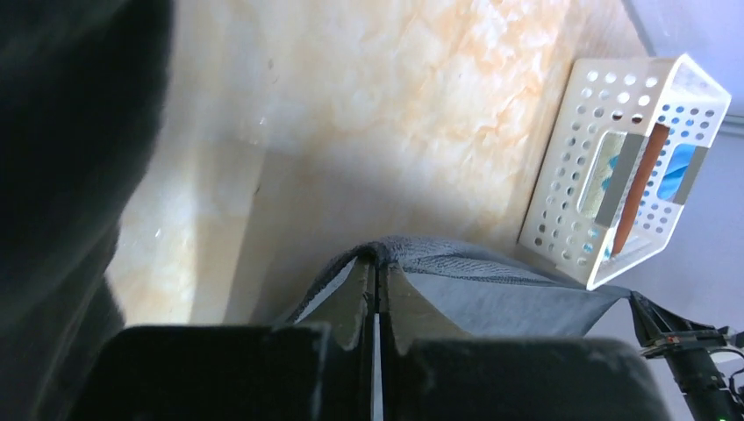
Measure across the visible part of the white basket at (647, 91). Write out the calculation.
Real span: about 19.5 cm
Opposite edges: (567, 275), (663, 59)
Apparent span = sqrt((663 - 567)^2 + (275 - 59)^2) = 236 px
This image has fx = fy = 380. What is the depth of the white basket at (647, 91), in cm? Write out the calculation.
Depth = focal length * real span / apparent span = 380 * 19.5 / 236 = 31.4 cm
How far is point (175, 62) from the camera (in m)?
0.149
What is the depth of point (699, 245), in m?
0.711
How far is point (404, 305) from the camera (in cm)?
9.1
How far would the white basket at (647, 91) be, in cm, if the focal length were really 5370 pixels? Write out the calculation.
Depth = focal length * real span / apparent span = 5370 * 19.5 / 236 = 443.7 cm
